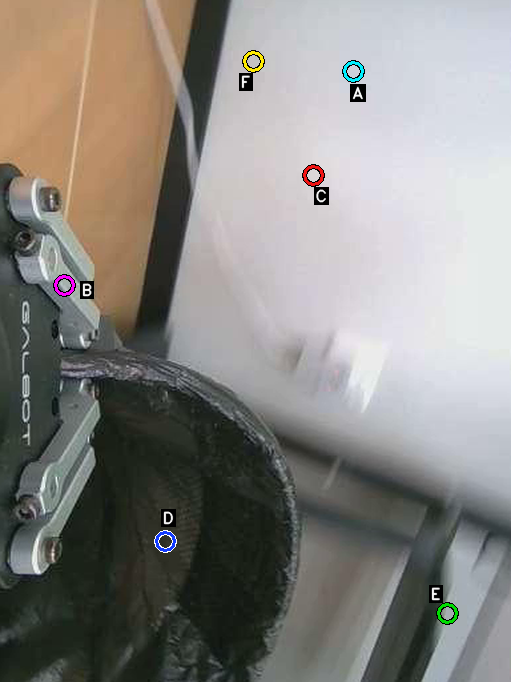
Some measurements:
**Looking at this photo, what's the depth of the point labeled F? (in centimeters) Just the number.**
80.3

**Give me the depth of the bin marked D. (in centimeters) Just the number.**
28.2

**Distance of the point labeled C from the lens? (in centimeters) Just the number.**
80.6

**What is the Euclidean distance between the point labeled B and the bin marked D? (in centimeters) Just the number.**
17.9

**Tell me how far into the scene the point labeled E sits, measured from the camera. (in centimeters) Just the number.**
87.1

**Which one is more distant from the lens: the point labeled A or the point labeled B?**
point labeled A

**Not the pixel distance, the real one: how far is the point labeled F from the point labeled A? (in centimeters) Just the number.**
15.8

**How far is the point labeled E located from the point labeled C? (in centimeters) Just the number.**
73.1

